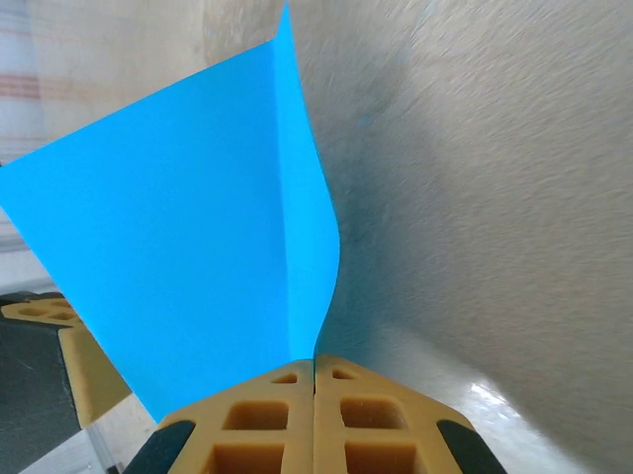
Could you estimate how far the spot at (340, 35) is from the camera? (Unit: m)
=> 0.108 metres
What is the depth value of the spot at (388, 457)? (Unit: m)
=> 0.060 metres
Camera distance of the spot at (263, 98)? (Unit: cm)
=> 11.3 centimetres
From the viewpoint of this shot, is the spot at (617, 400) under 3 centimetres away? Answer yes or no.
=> No
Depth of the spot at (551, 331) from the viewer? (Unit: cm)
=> 7.8 centimetres
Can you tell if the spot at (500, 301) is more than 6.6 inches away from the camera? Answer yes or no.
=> No
